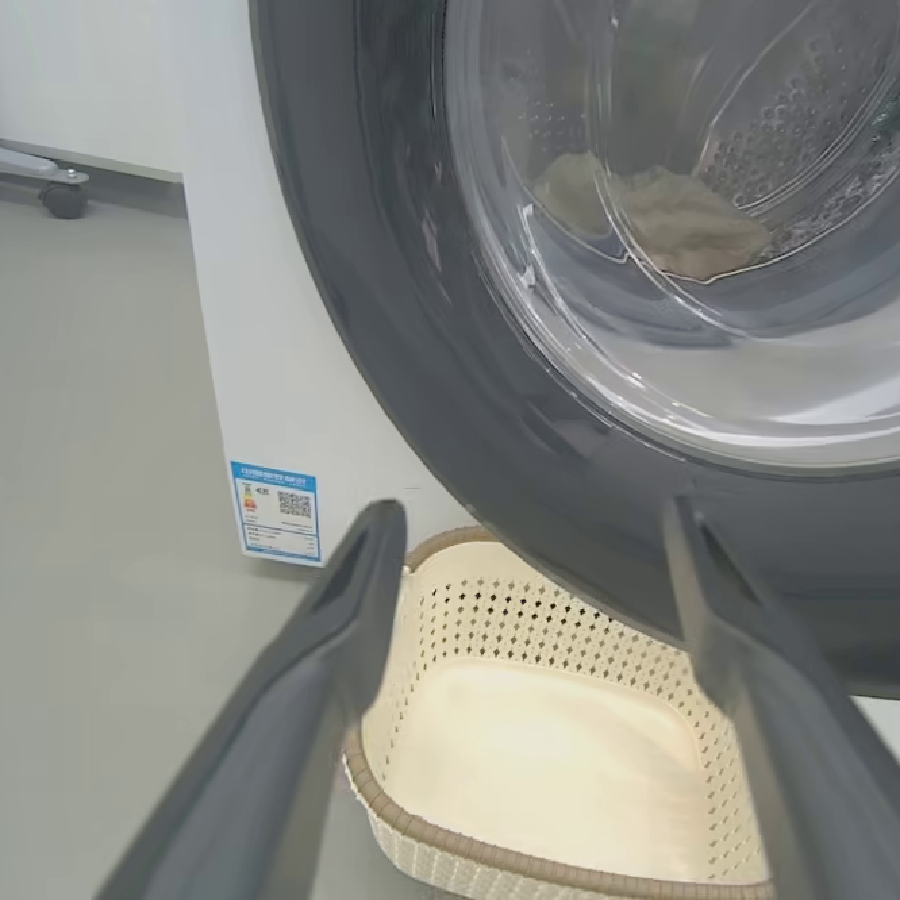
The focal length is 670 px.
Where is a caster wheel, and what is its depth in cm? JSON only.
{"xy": [64, 195], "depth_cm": 80.1}
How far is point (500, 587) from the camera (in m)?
0.48
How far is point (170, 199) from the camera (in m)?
0.87
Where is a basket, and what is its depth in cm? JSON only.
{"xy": [543, 749], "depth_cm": 46.4}
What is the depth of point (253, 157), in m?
0.32
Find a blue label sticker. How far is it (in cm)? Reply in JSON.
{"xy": [273, 492], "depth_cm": 45.3}
